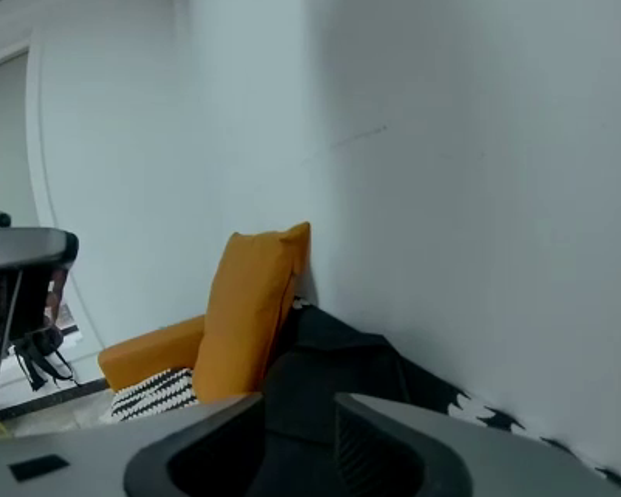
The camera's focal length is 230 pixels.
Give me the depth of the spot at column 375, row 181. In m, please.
Roughly 0.28 m.
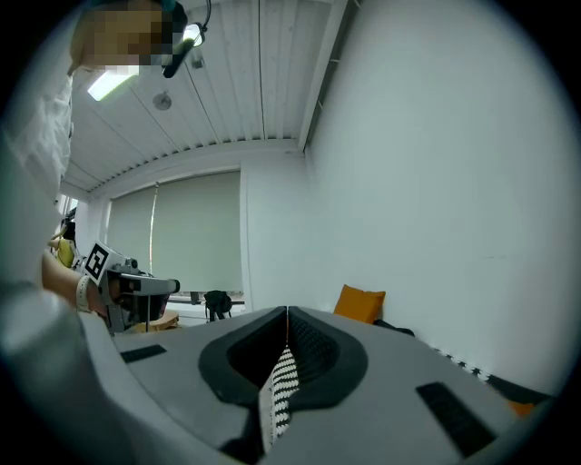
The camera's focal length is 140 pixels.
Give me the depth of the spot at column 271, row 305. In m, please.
Roughly 1.58 m.
